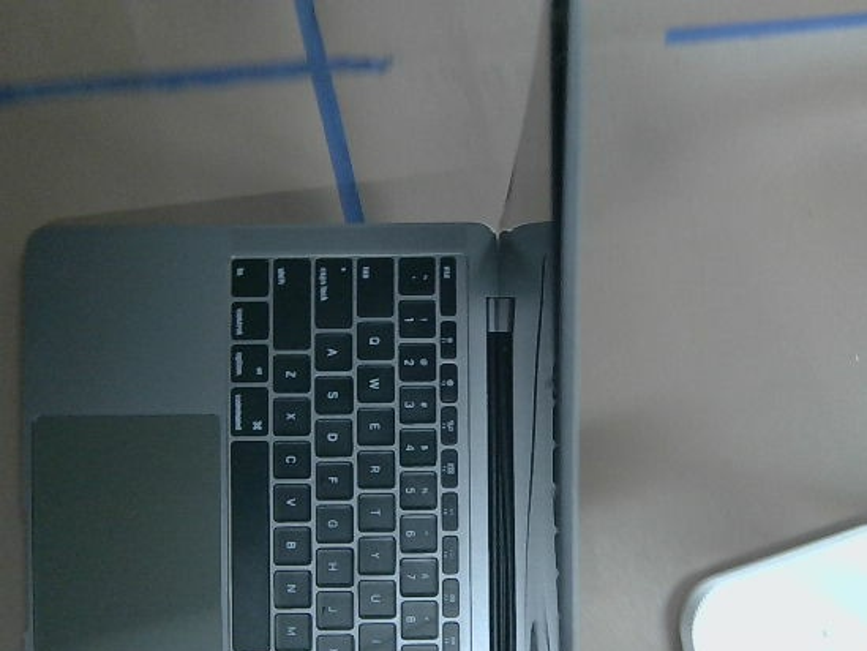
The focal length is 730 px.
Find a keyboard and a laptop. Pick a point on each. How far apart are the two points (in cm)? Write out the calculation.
Keyboard: pixel (349, 362), depth ≈ 31.4 cm
Laptop: pixel (300, 433), depth ≈ 31.3 cm
Difference in the image plane ≈ 3.7 cm
Depth difference = 31.4 - 31.3 = 0.1 cm
Total distance = √(difference in the image plane² + depth difference²) = √(3.7² + 0.1²) = 3.7 cm
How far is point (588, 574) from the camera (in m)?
0.419
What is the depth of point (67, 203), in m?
0.337
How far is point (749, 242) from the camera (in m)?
0.458
